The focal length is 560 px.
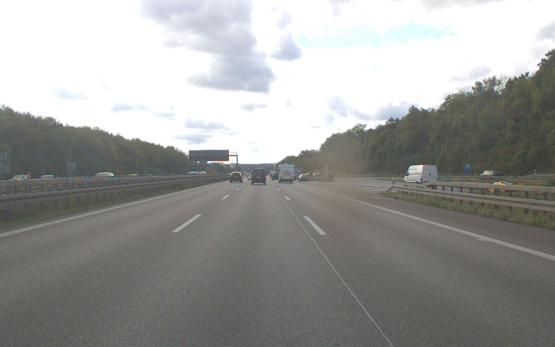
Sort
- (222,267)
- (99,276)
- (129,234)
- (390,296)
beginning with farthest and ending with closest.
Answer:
1. (129,234)
2. (222,267)
3. (99,276)
4. (390,296)

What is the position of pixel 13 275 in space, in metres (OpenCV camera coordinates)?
(-3.85, 1.42, 8.22)

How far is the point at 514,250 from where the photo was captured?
1153cm

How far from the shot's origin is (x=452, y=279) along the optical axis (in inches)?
330

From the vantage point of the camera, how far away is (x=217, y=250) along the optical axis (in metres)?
11.1

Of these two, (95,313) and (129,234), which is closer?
(95,313)

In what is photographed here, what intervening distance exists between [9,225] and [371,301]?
12119 mm

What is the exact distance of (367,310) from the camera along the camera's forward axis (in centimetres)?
642

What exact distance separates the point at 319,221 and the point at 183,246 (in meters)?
7.39

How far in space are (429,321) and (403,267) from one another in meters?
3.38

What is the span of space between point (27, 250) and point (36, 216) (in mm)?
7542

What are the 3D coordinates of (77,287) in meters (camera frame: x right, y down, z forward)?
(-2.66, 1.44, 7.52)

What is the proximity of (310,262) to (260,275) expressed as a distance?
56.2 inches

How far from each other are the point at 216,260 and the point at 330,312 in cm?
402

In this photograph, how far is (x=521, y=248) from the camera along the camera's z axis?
11866 mm

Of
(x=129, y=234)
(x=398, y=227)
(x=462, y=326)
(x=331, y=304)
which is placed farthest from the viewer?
(x=398, y=227)

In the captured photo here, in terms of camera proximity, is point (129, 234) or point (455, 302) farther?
point (129, 234)

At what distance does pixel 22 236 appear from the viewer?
13.3m

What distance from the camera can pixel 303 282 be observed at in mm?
8033

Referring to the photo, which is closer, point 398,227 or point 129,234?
point 129,234

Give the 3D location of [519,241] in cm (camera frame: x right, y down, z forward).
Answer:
(563, 151, 1317)

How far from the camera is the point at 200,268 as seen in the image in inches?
352

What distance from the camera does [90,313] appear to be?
6.12m
